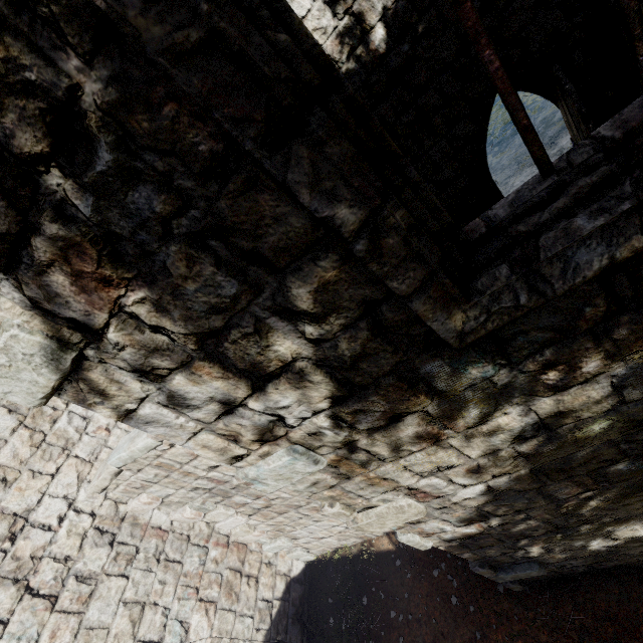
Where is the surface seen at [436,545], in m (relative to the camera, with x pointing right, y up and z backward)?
(1.33, -2.58, -3.71)

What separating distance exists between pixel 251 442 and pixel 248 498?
4597mm

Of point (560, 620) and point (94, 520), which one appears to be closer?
point (560, 620)

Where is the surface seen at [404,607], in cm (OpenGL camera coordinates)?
(160, -550, -619)

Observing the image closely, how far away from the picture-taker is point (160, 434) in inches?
84.9

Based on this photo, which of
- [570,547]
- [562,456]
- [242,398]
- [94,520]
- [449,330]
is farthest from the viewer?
[94,520]

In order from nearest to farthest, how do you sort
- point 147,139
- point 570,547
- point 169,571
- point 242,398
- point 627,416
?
point 147,139 < point 242,398 < point 627,416 < point 570,547 < point 169,571

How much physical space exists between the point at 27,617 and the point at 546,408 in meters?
7.38

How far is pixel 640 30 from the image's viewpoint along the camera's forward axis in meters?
1.01

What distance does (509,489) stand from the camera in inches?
108

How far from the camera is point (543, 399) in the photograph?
75.5 inches

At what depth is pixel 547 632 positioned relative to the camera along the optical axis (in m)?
4.62

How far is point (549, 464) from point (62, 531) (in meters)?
7.28

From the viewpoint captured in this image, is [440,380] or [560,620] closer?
[440,380]

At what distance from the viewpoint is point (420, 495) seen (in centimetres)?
282

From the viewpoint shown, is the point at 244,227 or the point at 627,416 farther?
the point at 627,416

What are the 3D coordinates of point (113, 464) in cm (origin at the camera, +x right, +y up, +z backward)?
(-330, -227, -509)

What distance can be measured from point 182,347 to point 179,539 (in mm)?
7003

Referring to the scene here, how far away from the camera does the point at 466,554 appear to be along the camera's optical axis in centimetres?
395

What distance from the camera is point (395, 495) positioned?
2.81 m

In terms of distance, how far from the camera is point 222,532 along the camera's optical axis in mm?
7293

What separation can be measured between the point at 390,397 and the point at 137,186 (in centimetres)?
160

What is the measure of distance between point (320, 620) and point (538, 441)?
25.8 ft
